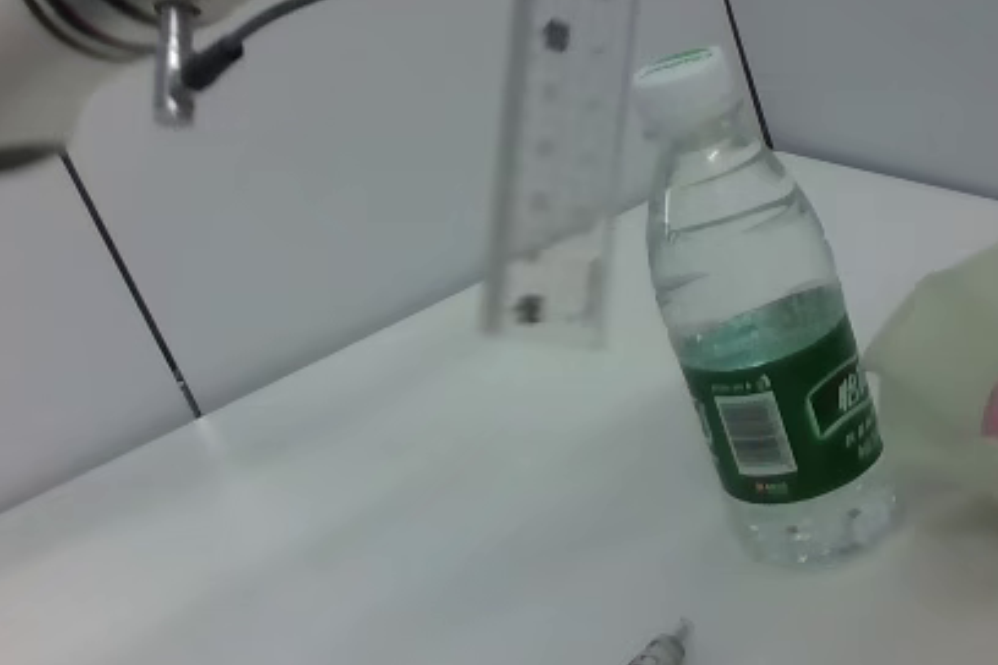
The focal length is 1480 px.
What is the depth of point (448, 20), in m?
0.870
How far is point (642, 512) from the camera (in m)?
0.592
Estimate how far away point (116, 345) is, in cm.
85.1
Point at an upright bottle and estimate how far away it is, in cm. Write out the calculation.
Pixel: (759, 331)
Edge pixels: (670, 56), (836, 555)
Apparent size = sqrt((836 - 670)**2 + (555 - 56)**2) = 526 px
True size ~ 17.9 cm
Distance = focal length * true size / apparent size = 1480 * 17.9 / 526 = 50.4 cm
